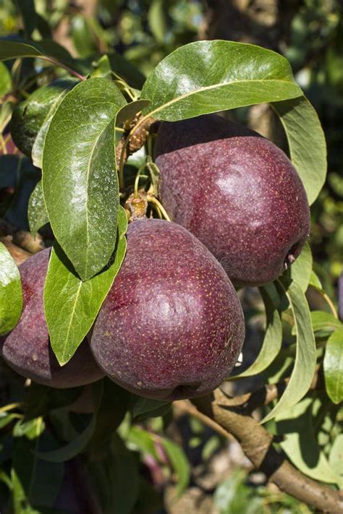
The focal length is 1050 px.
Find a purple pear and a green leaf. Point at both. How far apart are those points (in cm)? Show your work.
Purple pear: pixel (168, 316), depth ~ 45.6 cm
Green leaf: pixel (83, 175), depth ~ 46.5 cm
Difference in the image plane ~ 7.2 cm
Depth difference = 46.5 - 45.6 = 0.9 cm
Total distance = sqrt(difference in the image plane**2 + depth difference**2) = sqrt(7.2**2 + 0.9**2) = 7.3 cm
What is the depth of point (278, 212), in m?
0.496
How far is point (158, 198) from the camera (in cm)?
52.5
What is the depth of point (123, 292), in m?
0.462
